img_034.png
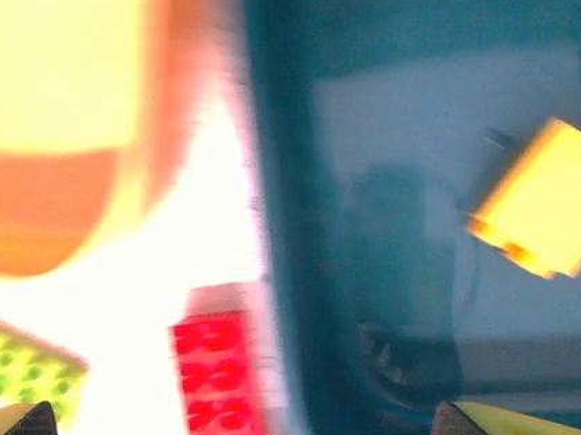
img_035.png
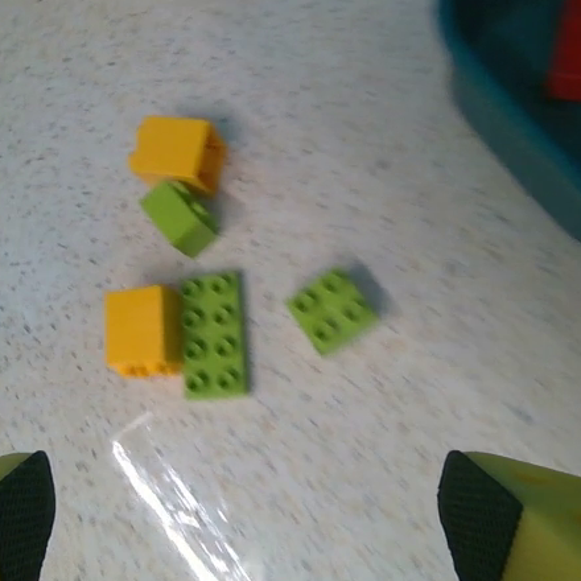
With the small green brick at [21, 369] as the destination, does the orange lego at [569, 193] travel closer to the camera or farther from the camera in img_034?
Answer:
farther
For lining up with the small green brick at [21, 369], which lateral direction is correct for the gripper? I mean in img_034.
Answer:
left
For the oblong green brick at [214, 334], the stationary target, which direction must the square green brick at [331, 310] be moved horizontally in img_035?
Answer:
left
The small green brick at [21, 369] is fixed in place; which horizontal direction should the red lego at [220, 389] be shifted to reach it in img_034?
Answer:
left
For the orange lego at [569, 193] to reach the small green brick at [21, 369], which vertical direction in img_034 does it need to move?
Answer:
down
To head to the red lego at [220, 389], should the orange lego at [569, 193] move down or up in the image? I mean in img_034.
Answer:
down
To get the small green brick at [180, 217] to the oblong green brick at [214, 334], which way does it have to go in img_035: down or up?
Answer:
down
